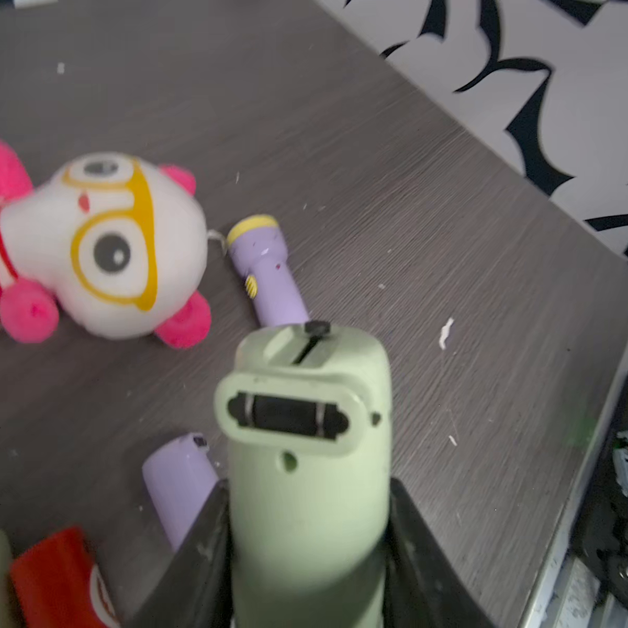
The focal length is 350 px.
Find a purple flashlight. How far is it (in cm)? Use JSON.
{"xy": [258, 251], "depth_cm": 27.8}
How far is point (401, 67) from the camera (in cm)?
58.4
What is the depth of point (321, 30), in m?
0.528
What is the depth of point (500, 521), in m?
0.268
